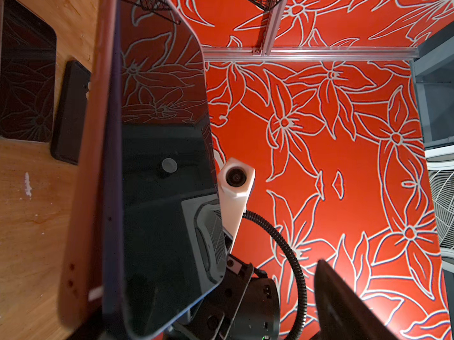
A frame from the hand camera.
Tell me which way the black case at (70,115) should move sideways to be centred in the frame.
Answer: Right
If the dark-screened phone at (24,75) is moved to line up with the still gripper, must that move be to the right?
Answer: Yes
